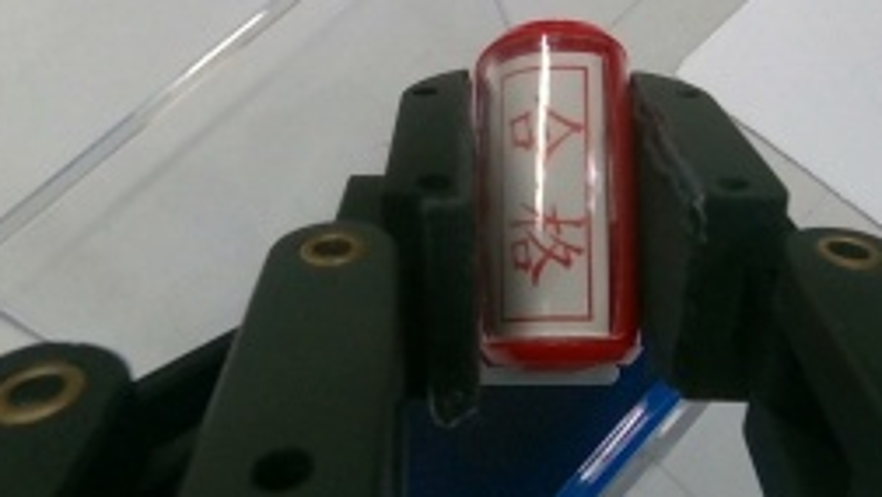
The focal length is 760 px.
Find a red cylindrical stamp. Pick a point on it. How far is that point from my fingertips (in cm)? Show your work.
Where the fingertips would meet: at (530, 177), depth ≈ 10.8 cm
Red cylindrical stamp: at (554, 218), depth ≈ 10.2 cm
Forward = object depth − fingertip depth = 10.2 − 10.8 = -0.6 cm
Right of the fingertips ≈ 0.3 cm
Down from the fingertips ≈ 0.6 cm
Total distance = √(forward² + right² + down²) = √((-0.6)² + 0.3² + 0.6²) = 0.9 cm
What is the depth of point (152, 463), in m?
0.07
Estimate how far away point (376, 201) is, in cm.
9.4
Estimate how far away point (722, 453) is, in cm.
20.8
